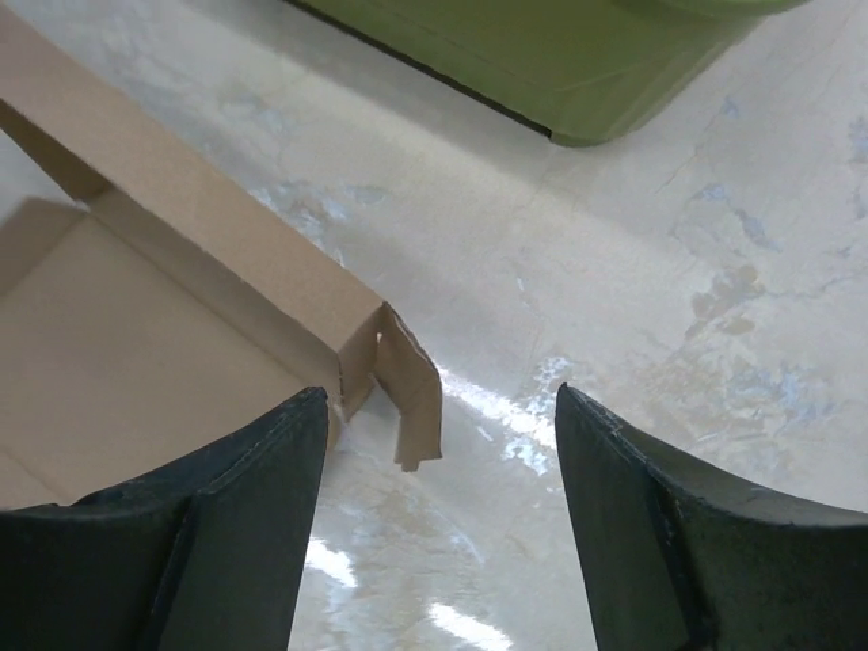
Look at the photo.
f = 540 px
Would lifting the cardboard located at <170, 311> straight up in the picture leave it on the right side of the image? Return JSON. -> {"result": "no"}
Would tapping the green tub located at <586, 68> from the right move it closer to the middle of the image? Return JSON. -> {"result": "yes"}
